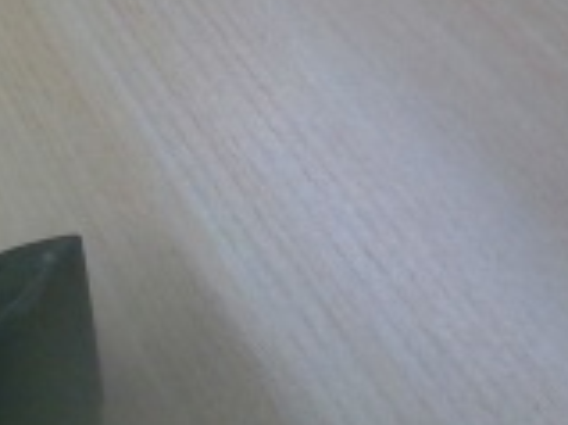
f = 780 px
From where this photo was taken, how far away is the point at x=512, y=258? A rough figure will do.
10 centimeters
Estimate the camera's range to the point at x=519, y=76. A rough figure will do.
11 centimeters
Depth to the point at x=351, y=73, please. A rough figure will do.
12 centimeters
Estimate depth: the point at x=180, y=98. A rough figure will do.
12 centimeters
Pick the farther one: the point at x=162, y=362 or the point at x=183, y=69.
The point at x=183, y=69
